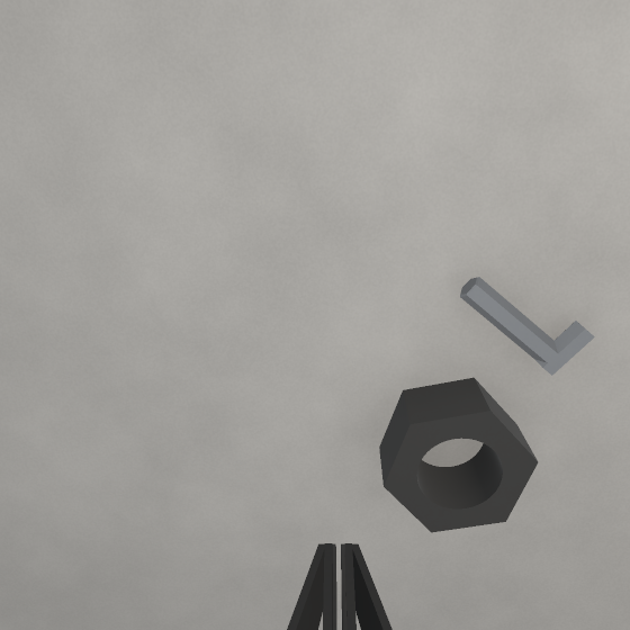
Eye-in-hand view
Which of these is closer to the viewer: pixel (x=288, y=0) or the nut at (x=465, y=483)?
Pixel (x=288, y=0) is nearer the lens.
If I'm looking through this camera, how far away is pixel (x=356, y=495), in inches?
That's 7.3 in.
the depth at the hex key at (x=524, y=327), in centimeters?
Somewhere near 15.3 cm.
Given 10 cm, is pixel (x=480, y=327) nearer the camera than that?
No.
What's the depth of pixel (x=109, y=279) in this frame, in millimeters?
Close to 162 mm.
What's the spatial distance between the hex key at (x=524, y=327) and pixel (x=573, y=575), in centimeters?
approx 10.2 cm
